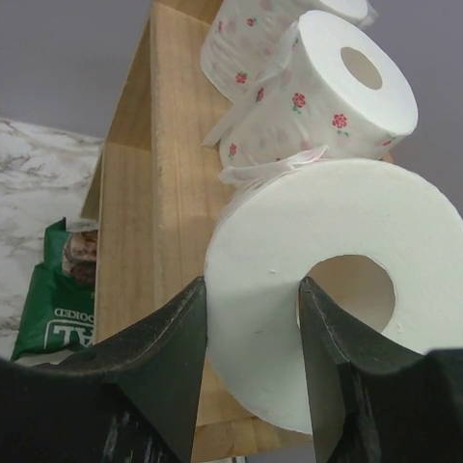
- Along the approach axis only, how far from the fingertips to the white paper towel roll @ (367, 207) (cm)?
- 0.9 centimeters
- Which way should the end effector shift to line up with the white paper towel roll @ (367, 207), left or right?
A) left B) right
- B)
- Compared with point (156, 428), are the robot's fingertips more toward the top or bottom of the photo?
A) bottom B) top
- B)
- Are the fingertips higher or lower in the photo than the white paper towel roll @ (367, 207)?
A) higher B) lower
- B)
